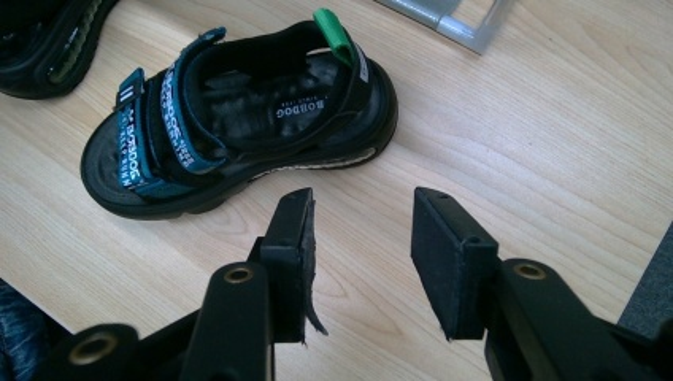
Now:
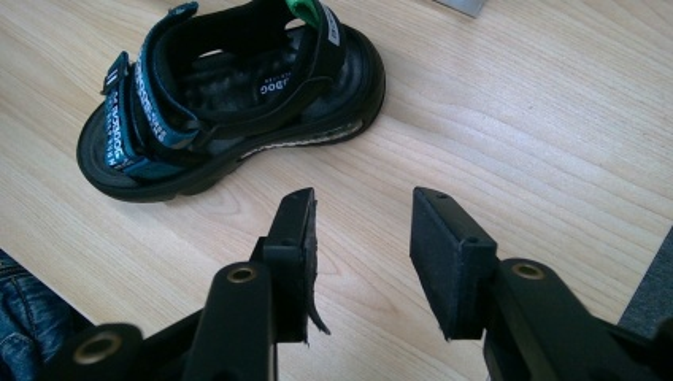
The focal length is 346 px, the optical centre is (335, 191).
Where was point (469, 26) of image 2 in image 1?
[475, 62]
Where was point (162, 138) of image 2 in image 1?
[187, 165]
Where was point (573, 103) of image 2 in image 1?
[568, 142]
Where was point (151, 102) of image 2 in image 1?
[181, 129]
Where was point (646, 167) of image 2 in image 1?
[630, 204]
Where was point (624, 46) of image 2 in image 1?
[613, 93]
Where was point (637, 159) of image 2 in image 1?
[622, 197]
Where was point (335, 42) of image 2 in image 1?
[365, 79]
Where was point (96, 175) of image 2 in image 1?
[100, 192]
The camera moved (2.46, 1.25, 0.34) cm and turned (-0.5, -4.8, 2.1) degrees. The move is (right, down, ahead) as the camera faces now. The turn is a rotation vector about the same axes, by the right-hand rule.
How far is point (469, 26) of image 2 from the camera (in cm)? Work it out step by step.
Match in image 1: (475, 62)
Lens distortion: small
Corrected for the turn = (475, 62) rotated by (0.5, 4.8, -2.1) degrees = (505, 48)
Shift in x = 505 - 469 = 36 px
Pixels from centre = 505 - 335 = 170 px
Depth = (focal length · move right - pixels from centre · move ahead) / shift = (346 · 2.46 - 170 · 0.34) / 36 = (851.16 - 57.8) / 36 = 793.36 / 36 = 22.0 cm
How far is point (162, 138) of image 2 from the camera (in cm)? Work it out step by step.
Match in image 1: (187, 165)
Lens distortion: small
Corrected for the turn = (187, 165) rotated by (0.5, 4.8, -2.1) degrees = (219, 168)
Shift in x = 219 - 162 = 57 px
Pixels from centre = 219 - 335 = -116 px
Depth = (focal length · move right - pixels from centre · move ahead) / shift = (346 · 2.46 - (-116) · 0.34) / 57 = (851.16 - (-39.44)) / 57 = 890.6 / 57 = 15.6 cm
